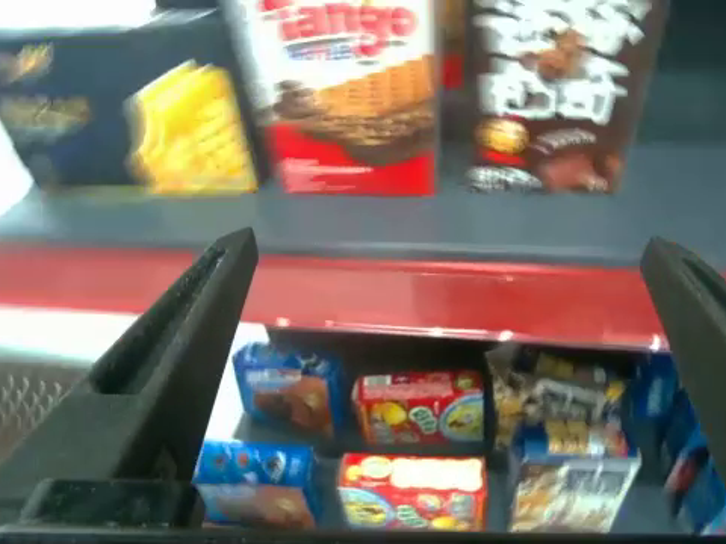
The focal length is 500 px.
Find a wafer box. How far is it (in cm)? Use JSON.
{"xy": [342, 91], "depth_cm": 26.8}
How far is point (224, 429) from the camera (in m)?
0.64
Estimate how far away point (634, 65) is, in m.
0.25
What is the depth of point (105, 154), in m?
0.31
